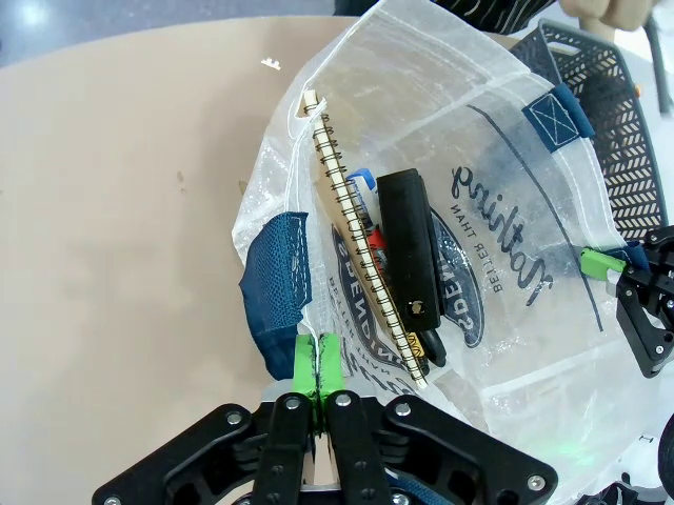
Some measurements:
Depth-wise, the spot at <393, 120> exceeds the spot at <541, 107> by 6.8cm.
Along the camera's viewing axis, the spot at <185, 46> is 33.1cm out.
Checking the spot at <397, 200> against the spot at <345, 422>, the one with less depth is the spot at <345, 422>.
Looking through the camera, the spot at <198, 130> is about 33.3cm away.
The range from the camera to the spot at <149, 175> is 31.6cm.
